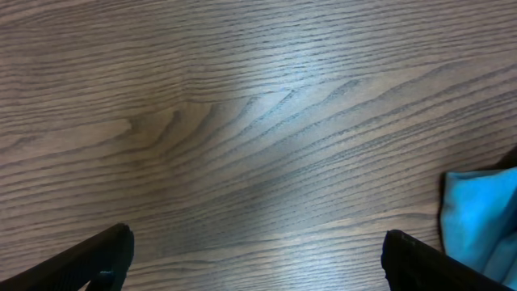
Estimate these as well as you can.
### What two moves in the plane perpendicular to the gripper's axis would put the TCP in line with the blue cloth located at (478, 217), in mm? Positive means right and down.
(189, 81)

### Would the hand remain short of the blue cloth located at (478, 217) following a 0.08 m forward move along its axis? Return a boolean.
true

